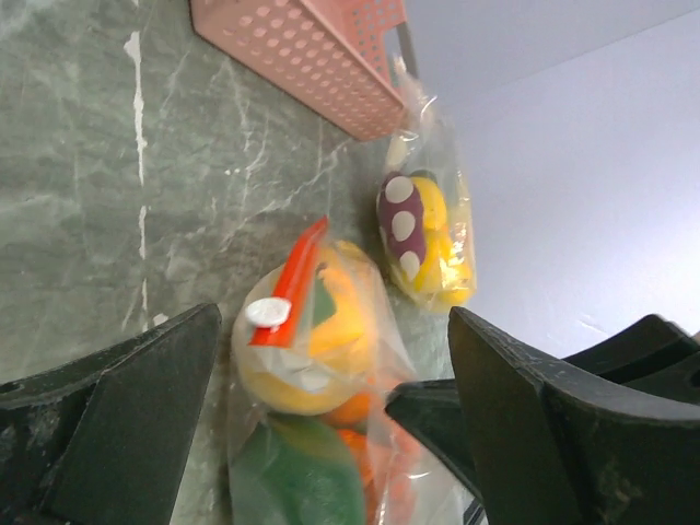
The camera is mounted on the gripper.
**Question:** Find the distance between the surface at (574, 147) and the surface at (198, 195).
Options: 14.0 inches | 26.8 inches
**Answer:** 26.8 inches

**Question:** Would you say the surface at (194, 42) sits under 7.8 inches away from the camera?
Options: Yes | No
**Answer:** No

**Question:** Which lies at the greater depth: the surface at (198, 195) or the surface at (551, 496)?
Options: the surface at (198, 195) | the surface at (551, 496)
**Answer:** the surface at (198, 195)

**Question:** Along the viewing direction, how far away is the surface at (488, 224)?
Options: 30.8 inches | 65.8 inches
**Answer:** 30.8 inches

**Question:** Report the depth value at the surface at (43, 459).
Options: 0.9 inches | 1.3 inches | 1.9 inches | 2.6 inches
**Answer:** 2.6 inches

